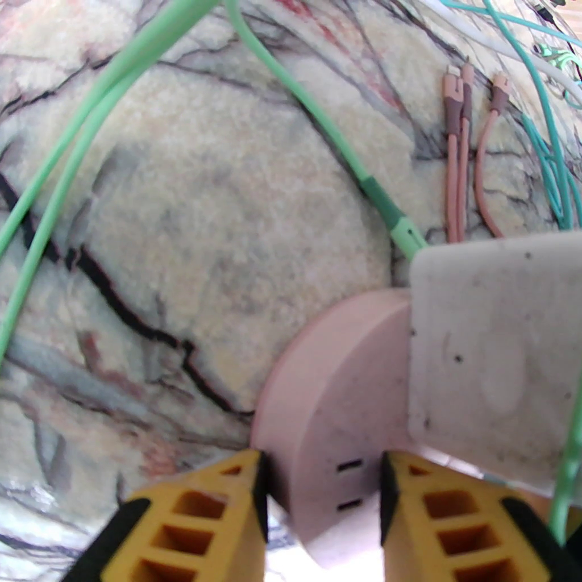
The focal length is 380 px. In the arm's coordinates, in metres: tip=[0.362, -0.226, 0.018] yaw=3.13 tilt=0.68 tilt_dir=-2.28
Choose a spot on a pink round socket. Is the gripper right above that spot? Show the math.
Pink round socket: at (332, 404)
Spot straight below the gripper: (308, 455)
Error right in the image ≈ 0.002 m
Error up in the image ≈ 0.017 m
Image right, in the arm's axes = (cos(yaw), sin(yaw)) = (cos(3.13), sin(3.13)) = (-1.000, 0.012)
Image up, in the arm's axes = (-sin(yaw), cos(yaw)) = (-0.012, -1.000)
Move = error right × image right + error up × image up = 0.002 × (-1.000, 0.012) + 0.017 × (-0.012, -1.000) = (-0.002, -0.017) m
New position = tip + move = (0.362, -0.226) + (-0.002, -0.017) = (0.360, -0.243) m
Length of the move = √((-0.002)² + (-0.017)²) = 0.017 m
Lined up (within 0.02 m)? 0.017 < 0.02, so yes
